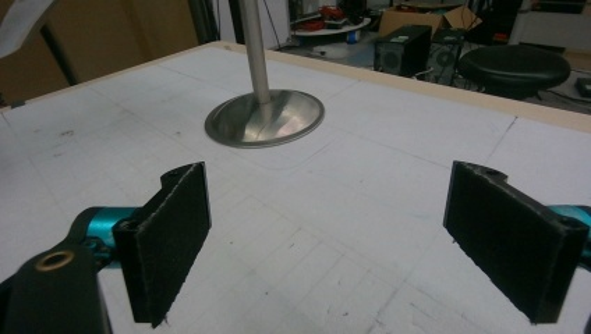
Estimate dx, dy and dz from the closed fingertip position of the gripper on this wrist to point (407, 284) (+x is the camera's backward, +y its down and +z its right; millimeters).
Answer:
(-70, 65, 59)

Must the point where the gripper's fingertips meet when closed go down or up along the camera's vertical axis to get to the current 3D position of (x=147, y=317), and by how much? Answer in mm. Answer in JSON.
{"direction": "down", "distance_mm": 27}

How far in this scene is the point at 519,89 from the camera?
90.6 cm

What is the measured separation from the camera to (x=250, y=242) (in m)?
0.22

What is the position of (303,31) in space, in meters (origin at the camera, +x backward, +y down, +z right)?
(-2.364, -1.060, 0.062)

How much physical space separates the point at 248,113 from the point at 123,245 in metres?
0.31

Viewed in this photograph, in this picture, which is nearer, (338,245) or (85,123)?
(338,245)

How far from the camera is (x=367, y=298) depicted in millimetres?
177

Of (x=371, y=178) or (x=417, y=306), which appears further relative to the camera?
(x=371, y=178)

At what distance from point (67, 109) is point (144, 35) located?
1.21 meters

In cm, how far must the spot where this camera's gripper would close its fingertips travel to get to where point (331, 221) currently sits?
12.2

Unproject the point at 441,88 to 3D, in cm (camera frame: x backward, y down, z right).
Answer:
(-40.6, -10.5, 19.6)

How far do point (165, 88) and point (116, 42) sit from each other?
1.28m

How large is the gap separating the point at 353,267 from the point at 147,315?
0.491ft

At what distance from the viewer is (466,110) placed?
1.124 feet

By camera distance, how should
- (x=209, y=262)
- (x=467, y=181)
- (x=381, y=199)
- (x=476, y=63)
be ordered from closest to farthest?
(x=467, y=181) < (x=209, y=262) < (x=381, y=199) < (x=476, y=63)

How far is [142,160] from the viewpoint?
321 millimetres

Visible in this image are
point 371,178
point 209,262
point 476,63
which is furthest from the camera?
point 476,63

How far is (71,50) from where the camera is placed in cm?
145.1

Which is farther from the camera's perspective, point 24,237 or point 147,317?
point 24,237

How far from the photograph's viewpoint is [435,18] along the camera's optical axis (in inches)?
82.78

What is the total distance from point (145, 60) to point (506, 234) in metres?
1.75

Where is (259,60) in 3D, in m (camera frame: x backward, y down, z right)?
(-0.330, -0.116, -0.038)

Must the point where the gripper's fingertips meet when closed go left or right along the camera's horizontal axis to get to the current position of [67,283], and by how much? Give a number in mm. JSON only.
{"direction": "left", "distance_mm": 47}

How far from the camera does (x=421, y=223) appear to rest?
21.9cm

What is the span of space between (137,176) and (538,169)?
0.36 meters

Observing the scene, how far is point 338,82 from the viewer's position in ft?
1.45
